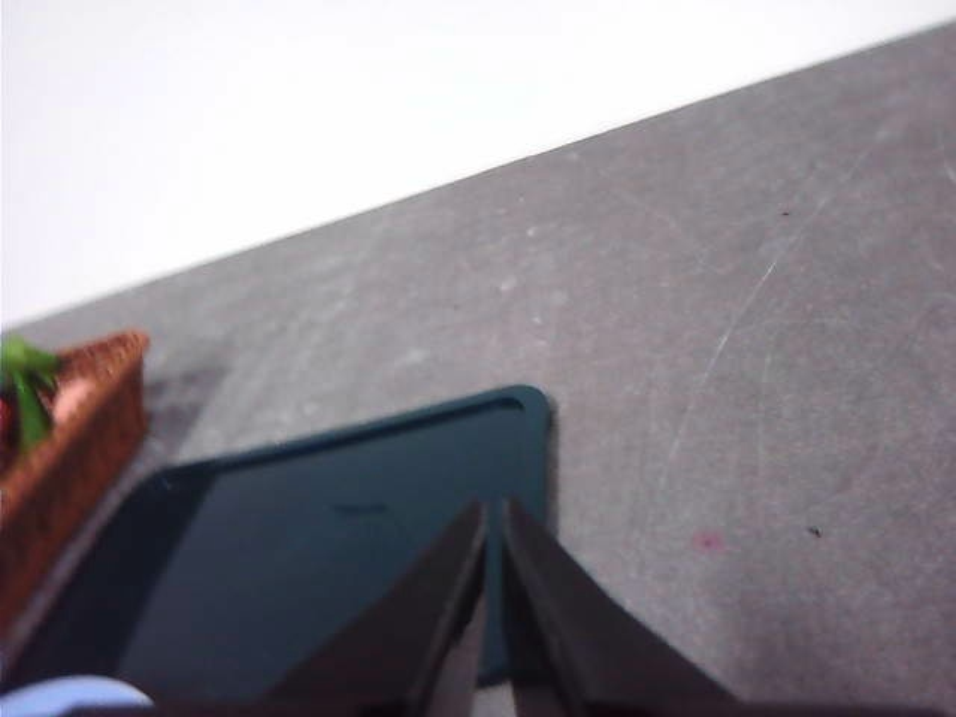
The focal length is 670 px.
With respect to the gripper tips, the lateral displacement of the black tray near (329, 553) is 7.5 centimeters left.
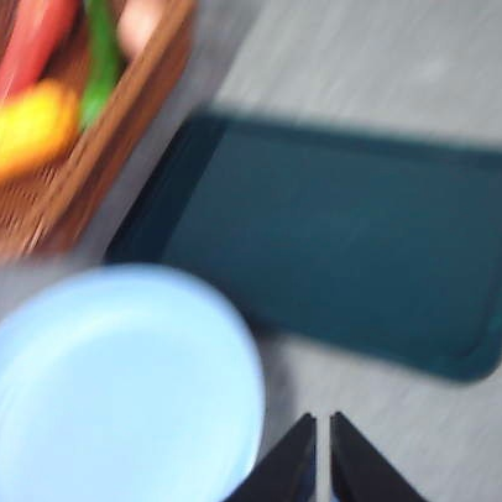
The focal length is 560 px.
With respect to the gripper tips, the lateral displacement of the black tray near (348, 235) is 1.8 centimeters right.
